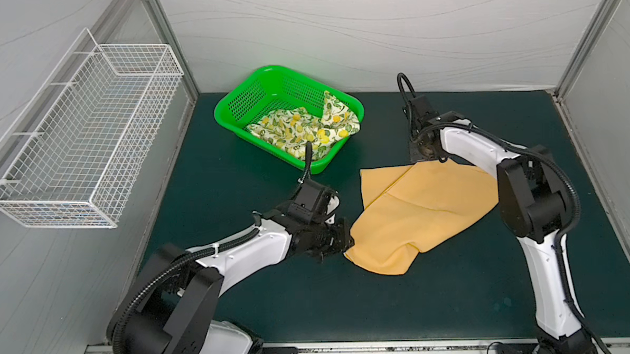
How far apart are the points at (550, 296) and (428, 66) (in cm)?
75.1
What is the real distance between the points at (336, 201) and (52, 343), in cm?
55.9
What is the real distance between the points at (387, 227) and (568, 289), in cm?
38.9
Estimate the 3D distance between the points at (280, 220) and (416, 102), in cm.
40.2
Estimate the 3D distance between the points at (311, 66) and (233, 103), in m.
0.265
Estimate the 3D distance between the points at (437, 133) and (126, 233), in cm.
76.1
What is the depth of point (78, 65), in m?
0.729
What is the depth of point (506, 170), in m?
0.592
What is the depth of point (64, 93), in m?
0.687
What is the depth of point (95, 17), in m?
0.824
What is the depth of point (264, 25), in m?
1.074
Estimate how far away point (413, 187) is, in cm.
101.8
